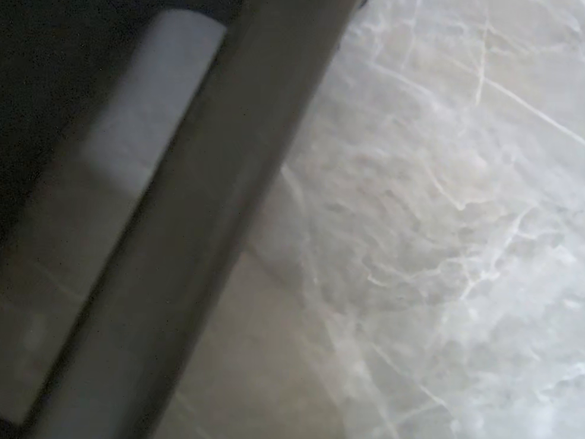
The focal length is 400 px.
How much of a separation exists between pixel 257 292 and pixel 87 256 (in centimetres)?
3.9

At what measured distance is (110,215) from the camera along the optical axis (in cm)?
9.7

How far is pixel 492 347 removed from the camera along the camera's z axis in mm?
102

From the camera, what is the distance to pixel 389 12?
11.3cm

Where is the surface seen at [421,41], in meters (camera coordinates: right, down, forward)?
(0.036, -0.045, 0.113)

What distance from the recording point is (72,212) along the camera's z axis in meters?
0.097

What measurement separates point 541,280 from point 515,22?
0.071m

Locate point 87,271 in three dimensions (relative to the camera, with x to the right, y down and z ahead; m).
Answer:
(-0.046, 0.012, 0.095)

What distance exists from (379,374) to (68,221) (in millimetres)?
81

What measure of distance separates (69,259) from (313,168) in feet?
0.196

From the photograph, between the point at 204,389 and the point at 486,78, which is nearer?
the point at 204,389

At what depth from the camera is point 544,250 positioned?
0.108 meters

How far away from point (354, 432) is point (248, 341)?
0.035m

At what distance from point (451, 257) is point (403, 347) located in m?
0.026

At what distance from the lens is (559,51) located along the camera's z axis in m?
0.118

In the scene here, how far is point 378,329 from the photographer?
3.92 inches

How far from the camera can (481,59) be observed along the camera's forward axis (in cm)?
11.4

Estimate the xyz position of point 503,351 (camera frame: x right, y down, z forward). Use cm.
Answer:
(5.9, 3.4, 10.2)

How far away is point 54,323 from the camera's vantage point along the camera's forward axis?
92mm
